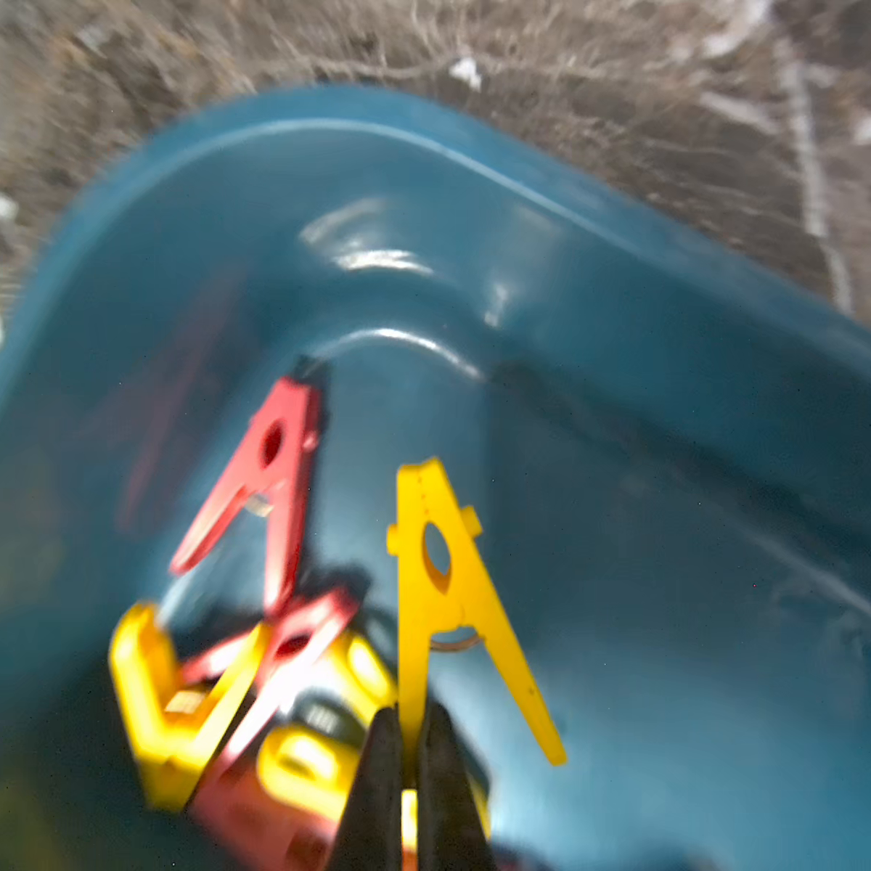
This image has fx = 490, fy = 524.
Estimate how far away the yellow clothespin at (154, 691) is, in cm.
11.1
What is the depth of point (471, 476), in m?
0.128
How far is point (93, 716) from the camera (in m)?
0.121
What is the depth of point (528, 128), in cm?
12.9
